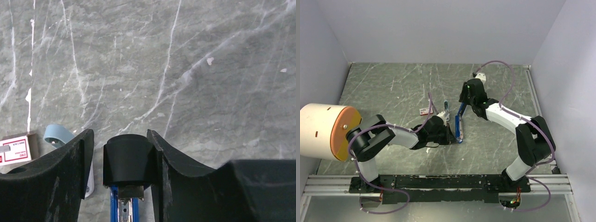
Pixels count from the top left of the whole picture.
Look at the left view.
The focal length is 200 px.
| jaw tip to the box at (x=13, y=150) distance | 8 inches |
